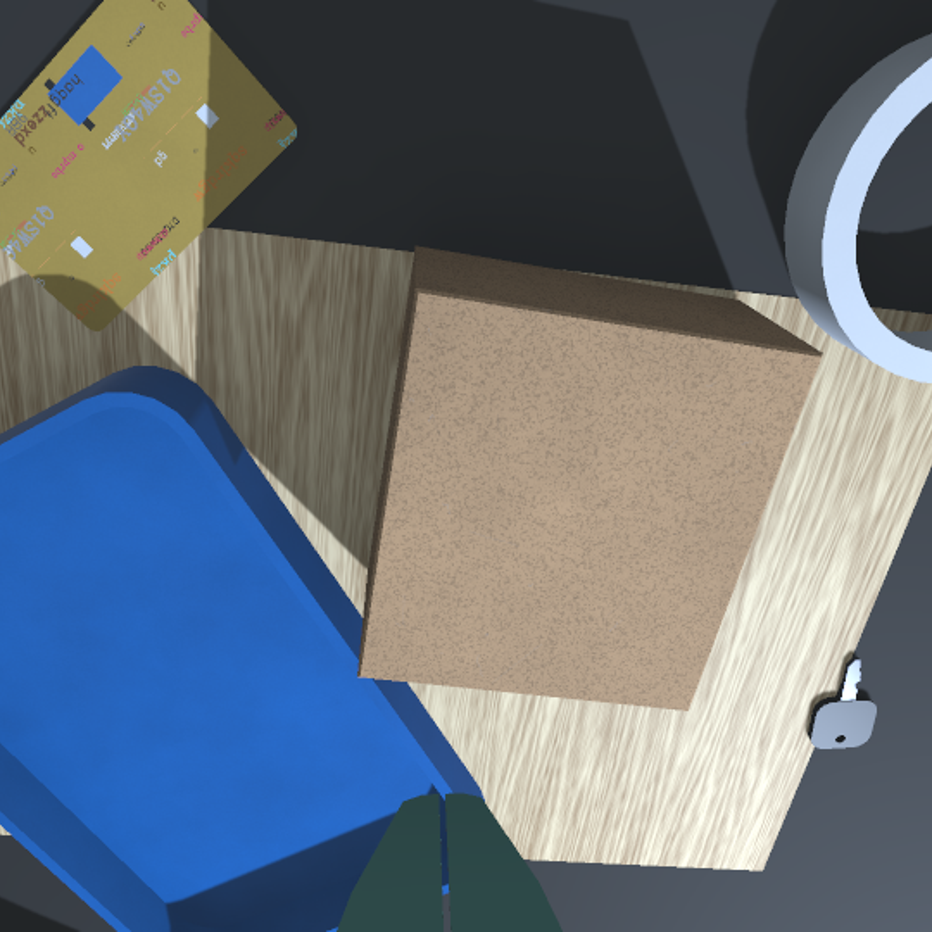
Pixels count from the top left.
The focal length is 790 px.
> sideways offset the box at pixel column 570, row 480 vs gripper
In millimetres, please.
It comes to 36 mm right.
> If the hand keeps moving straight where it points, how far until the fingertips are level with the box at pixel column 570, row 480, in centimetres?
About 10.4 cm.
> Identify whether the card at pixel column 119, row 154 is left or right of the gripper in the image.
I'm going with left.
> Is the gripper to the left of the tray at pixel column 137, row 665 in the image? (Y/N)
N.
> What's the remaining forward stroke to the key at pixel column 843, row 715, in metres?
Approx. 0.161 m.
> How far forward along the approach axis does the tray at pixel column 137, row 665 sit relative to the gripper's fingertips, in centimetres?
Approx. 16.0 cm.
